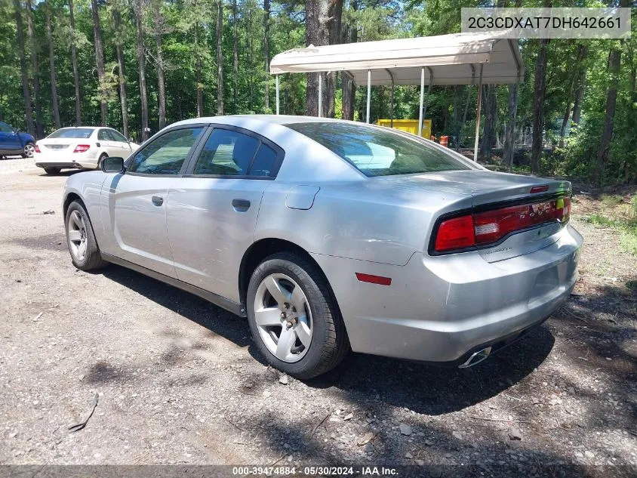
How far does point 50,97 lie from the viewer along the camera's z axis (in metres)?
41.5

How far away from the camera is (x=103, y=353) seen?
3443 millimetres

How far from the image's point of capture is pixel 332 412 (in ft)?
9.14

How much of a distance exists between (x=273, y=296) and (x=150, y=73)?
47213 millimetres

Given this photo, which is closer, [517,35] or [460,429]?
[460,429]

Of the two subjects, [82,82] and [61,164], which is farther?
[82,82]

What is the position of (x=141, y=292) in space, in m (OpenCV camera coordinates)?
(-1.70, 0.51, 4.74)

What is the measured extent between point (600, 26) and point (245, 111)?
137ft

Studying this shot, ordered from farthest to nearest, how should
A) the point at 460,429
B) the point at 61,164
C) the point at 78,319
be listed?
the point at 61,164 > the point at 78,319 > the point at 460,429

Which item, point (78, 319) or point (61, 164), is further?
point (61, 164)

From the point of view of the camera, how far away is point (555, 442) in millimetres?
2523

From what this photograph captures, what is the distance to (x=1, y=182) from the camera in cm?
1328

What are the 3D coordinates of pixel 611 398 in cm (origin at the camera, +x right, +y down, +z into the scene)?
(174, 95, 294)

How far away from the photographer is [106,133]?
15708 mm

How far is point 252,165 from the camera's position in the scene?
3397mm

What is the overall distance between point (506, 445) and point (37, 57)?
4331 cm

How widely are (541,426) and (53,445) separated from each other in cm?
253

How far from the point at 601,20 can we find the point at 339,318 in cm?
1237

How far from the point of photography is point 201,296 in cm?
374

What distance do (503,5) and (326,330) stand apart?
14961 mm

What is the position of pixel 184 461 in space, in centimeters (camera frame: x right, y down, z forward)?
(-64, 106, 236)

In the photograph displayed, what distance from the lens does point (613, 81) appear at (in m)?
11.3

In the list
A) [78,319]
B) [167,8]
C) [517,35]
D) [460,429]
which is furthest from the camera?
[167,8]
